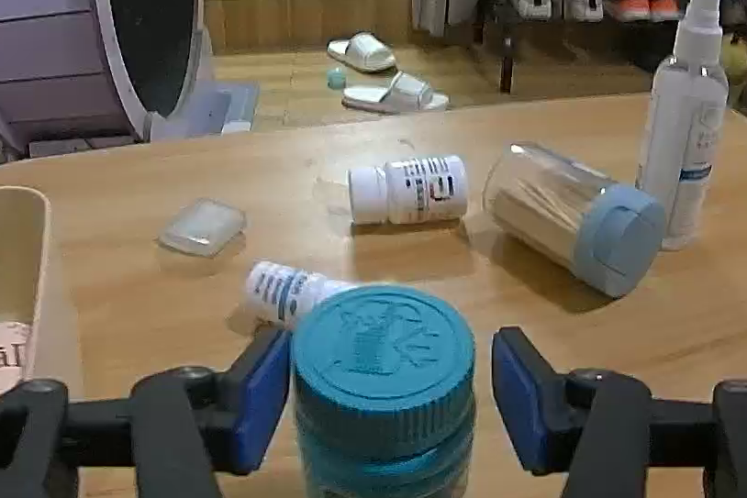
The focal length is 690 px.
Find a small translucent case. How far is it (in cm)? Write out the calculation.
Location: (204, 226)
Endpoints: (180, 252), (226, 205)
Size in pixels = sqrt((226 - 180)^2 + (252 - 205)^2) = 66 px
Real size: about 3.5 cm
Depth = focal length * real size / size in pixels = 690 * 3.5 / 66 = 36.6 cm
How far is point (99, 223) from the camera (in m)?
0.36
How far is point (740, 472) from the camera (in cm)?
7.0
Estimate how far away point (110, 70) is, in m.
0.99
